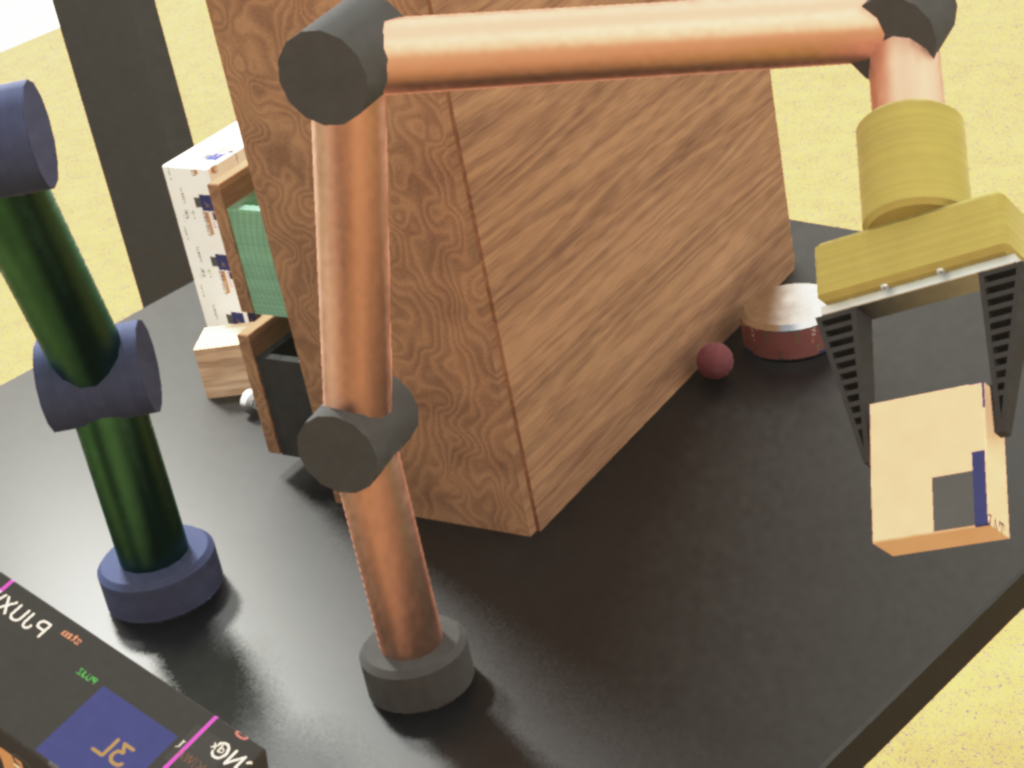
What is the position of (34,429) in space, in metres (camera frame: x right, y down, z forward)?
(-0.430, 0.041, 1.769)

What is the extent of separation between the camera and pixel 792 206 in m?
4.110

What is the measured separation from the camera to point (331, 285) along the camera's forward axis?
1.148 metres

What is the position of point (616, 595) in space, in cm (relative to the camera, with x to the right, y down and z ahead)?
(7.2, 14.7, 136.1)

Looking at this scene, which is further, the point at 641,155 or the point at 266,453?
the point at 266,453

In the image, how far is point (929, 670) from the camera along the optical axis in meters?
1.233

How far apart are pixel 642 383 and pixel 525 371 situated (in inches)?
6.88

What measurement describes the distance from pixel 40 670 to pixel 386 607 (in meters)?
0.492

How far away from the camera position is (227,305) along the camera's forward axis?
1.775m

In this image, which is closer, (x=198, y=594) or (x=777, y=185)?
(x=198, y=594)

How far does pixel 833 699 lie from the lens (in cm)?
121.6

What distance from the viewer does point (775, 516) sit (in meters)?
1.414

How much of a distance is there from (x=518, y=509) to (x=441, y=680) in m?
0.206

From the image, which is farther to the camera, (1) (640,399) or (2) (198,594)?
(1) (640,399)

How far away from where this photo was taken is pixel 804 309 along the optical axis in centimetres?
162.1

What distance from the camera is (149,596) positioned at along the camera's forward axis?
142.3 cm

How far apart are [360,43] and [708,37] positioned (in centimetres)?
20.6

